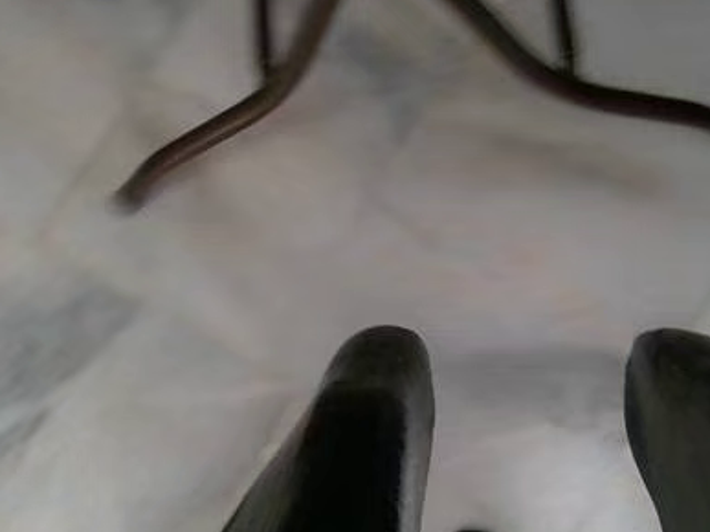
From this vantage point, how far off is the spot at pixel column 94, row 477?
about 69.7 cm
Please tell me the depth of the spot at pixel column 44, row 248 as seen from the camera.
about 80.7 cm
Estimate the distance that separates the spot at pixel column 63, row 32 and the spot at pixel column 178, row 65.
about 14.7 cm
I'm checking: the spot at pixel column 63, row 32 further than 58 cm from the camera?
yes
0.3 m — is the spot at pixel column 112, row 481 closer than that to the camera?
no
